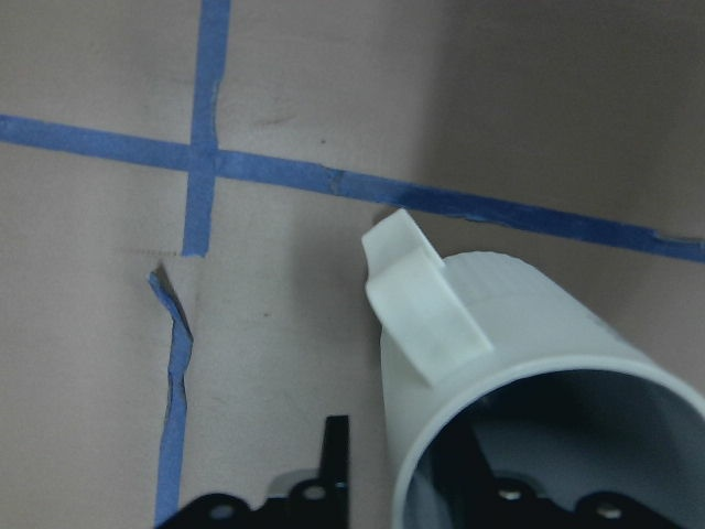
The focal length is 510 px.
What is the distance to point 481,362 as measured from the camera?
0.123 m

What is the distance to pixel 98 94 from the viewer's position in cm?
18.4

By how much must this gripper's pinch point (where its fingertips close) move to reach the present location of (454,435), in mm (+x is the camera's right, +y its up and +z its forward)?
(16, 9, -16)

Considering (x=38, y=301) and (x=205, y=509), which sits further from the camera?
(x=38, y=301)

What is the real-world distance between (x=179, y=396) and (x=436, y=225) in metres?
0.132

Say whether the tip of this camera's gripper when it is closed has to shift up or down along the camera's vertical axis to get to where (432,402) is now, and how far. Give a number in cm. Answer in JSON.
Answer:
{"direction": "up", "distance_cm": 2.5}

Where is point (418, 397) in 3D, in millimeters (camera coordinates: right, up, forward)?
(15, -34, 129)

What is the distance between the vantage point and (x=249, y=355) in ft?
0.709

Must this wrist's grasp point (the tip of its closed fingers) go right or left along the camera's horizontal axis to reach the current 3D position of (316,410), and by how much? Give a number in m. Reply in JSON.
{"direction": "left", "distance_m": 0.030}

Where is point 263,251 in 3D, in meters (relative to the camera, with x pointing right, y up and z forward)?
(-0.037, 0.005, 0.202)

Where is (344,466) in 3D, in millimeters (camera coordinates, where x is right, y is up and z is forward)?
(-3, -51, 128)

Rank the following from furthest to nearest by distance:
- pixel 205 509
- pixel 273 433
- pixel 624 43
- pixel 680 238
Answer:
pixel 273 433 → pixel 680 238 → pixel 624 43 → pixel 205 509

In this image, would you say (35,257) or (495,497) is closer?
(495,497)

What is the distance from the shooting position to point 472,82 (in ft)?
0.607

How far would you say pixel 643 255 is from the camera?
206 mm

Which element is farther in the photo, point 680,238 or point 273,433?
point 273,433

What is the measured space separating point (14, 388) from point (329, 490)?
176mm

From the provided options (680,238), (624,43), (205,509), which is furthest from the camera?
(680,238)

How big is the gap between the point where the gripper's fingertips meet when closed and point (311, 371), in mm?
68

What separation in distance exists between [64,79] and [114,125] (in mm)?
22

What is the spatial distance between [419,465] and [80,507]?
0.183 m

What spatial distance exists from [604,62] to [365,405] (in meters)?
0.165

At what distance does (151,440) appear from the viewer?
228 mm

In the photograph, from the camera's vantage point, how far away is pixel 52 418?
224 mm

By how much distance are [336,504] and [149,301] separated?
13.2 cm

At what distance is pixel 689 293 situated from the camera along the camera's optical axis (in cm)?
21.2

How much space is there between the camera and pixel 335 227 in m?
0.200
